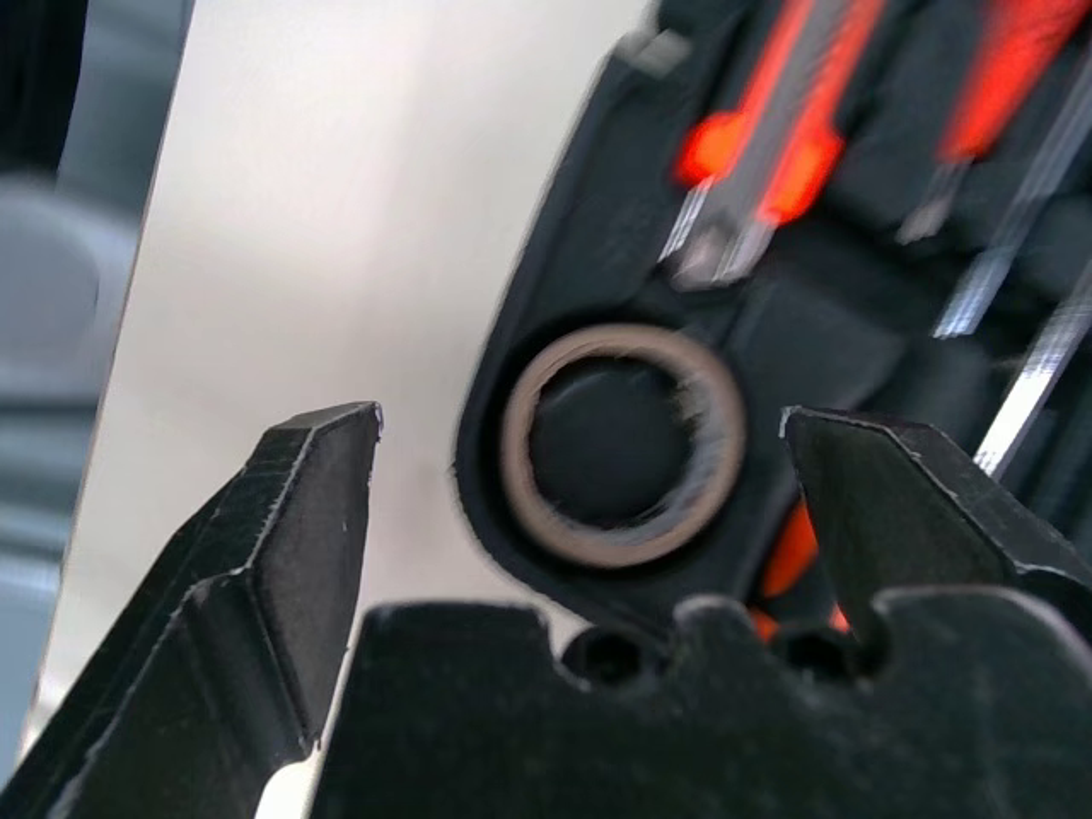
the small grey tape roll width: 0.05 meters
the small grey tape roll distance from viewpoint: 0.13 meters
